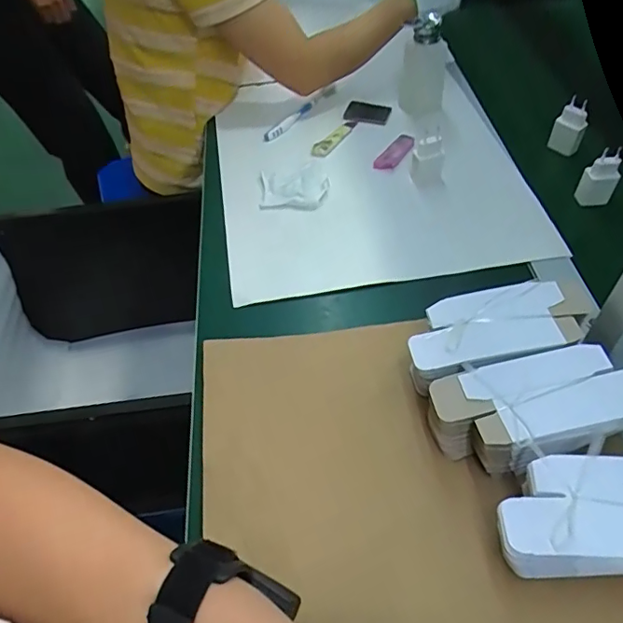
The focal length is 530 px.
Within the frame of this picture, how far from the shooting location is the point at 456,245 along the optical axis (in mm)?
793

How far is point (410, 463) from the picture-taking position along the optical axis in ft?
1.687

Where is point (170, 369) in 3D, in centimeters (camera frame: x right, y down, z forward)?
(-30.4, 12.5, 113.1)

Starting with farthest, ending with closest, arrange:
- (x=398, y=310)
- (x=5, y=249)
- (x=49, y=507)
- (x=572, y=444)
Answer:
(x=5, y=249) > (x=398, y=310) > (x=572, y=444) > (x=49, y=507)

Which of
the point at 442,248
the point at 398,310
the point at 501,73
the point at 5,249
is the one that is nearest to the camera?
the point at 398,310

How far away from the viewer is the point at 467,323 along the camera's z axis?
48.9cm

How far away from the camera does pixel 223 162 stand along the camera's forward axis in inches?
32.09

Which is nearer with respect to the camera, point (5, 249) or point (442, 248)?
point (442, 248)

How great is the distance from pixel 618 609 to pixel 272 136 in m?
0.721

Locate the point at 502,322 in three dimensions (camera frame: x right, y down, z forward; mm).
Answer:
(177, 10, 488)

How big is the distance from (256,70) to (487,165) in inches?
16.51

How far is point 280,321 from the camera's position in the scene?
0.618m

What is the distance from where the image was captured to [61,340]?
1.108 m

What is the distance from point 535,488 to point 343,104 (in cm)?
69.7

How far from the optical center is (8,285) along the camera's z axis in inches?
36.91

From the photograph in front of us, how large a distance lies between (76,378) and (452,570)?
35.67 inches

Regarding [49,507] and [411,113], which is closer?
[49,507]

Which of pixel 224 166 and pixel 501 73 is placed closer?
pixel 224 166

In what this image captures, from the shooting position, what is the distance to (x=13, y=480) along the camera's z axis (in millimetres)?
283

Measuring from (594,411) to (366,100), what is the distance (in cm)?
64.1

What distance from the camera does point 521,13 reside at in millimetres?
1377

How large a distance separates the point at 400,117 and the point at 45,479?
0.770 metres

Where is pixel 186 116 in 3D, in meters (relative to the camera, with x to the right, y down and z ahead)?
(-0.211, -0.328, 0.883)
